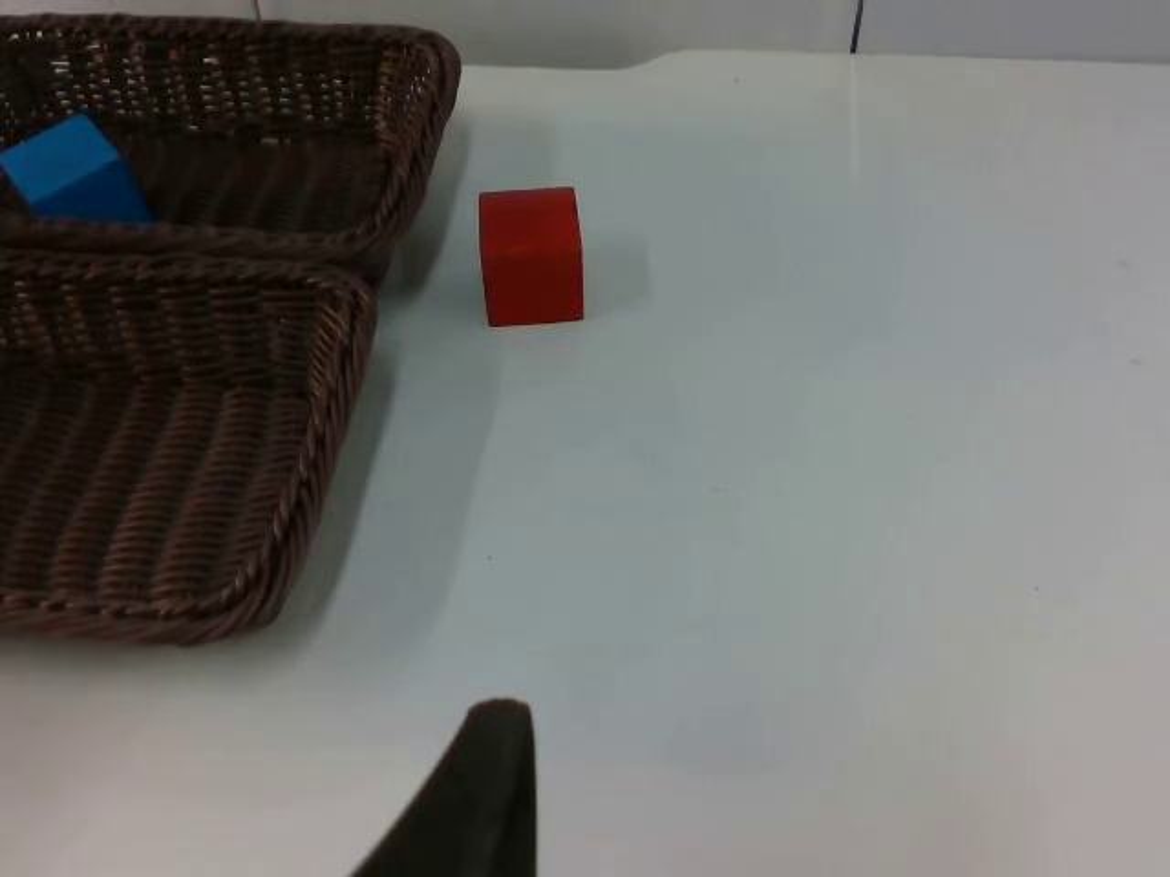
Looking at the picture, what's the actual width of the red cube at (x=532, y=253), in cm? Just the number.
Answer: 4.9
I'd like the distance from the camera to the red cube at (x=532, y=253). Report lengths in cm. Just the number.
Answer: 54.0
